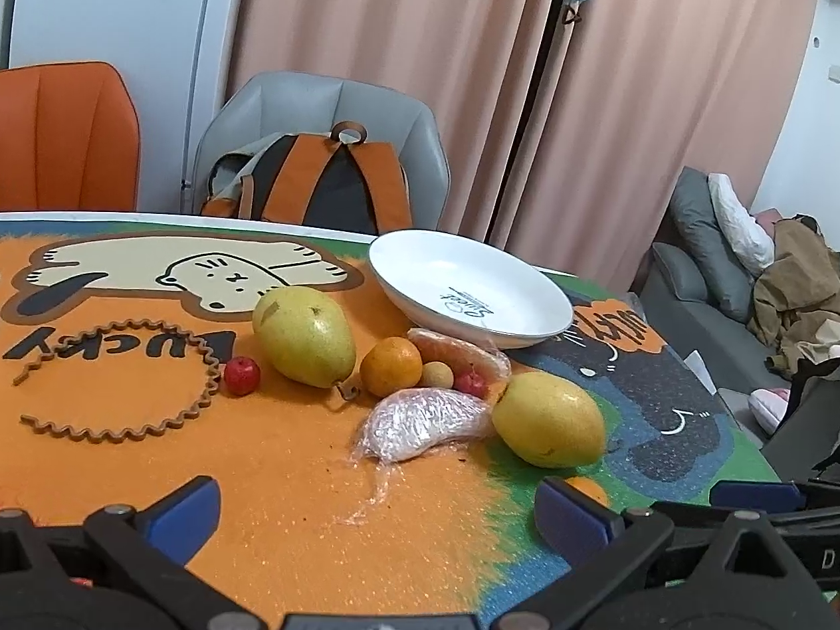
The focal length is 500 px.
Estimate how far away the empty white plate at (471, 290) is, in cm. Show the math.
Real size ≈ 19.5 cm
Edges: (368, 256), (570, 324)
Size in the image = √((570 − 368)² + (324 − 256)²) = 213 px
Depth = focal length × real size ÷ size in the image = 500 × 19.5 ÷ 213 = 45.8 cm
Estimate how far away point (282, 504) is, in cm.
25.3
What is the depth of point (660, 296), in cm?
186.2
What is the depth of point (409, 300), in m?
0.39
